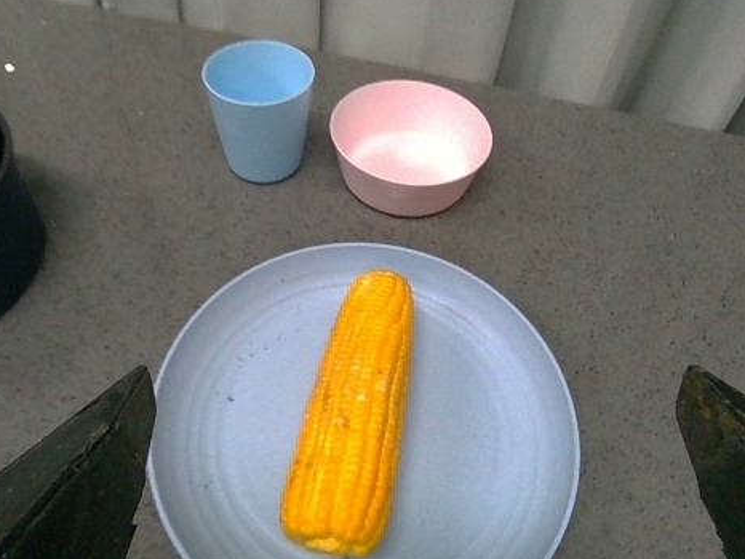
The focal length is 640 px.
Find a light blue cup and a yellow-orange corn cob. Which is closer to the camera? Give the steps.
Light blue cup: pixel (259, 80), depth: about 48.8 cm
Yellow-orange corn cob: pixel (338, 497), depth: about 28.3 cm
Comparison: 28.3 < 48.8
Closer to the camera: yellow-orange corn cob
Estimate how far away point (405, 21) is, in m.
0.580
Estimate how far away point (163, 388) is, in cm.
33.9
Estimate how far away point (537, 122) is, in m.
0.566
